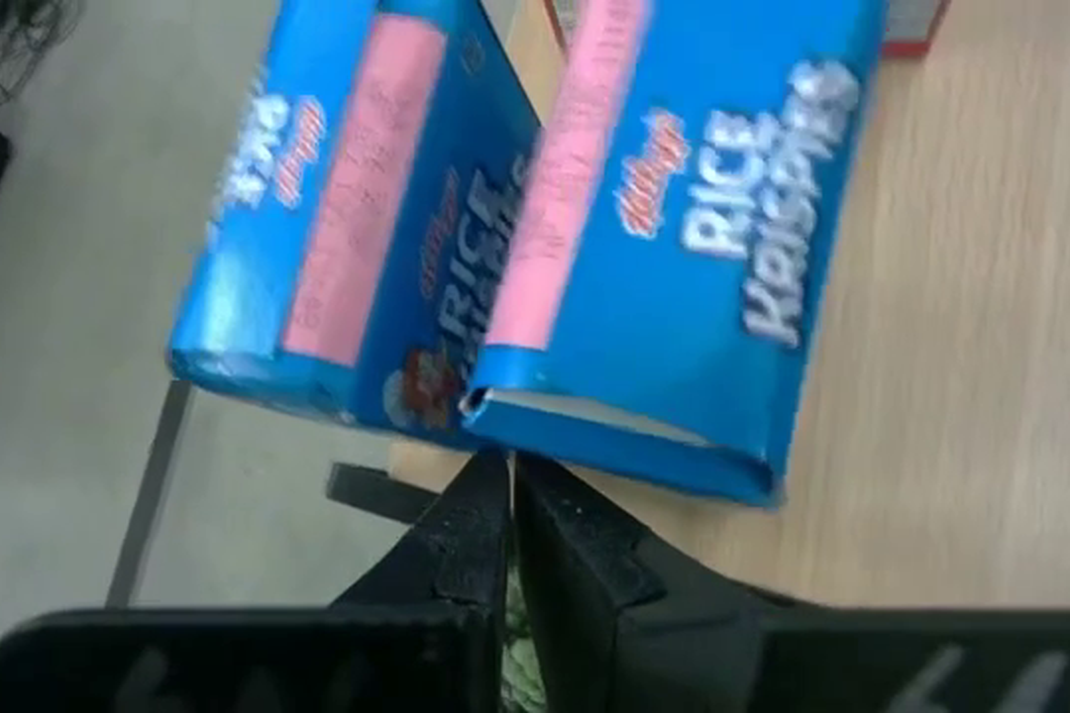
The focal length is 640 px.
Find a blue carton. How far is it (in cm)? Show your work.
Location: (637, 383)
Edge pixels: (529, 188), (829, 256)
Span in the image = √((829 - 529)² + (256 - 188)²) = 308 px
Real span ≈ 3.6 cm
Depth = focal length × real span / span in the image = 640 × 3.6 / 308 = 7.5 cm
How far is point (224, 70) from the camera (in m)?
1.762
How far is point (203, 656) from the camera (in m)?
0.036
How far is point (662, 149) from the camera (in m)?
0.077
